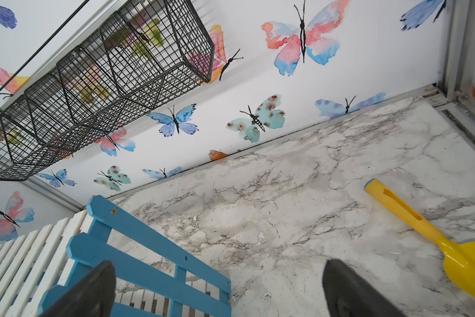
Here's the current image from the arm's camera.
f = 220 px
<question>In which direction and by how much should the end effector translate sideways to align with the shelves near <13, 270> in inches? Round it. Use a full sentence.</question>
<answer>I need to move sideways to line up with the shelves near <13, 270>, and the move is 9 in to the left.</answer>
<question>Would the shelves near <13, 270> remain out ahead of the end effector after it moves 2 in forward?</question>
<answer>Yes.</answer>
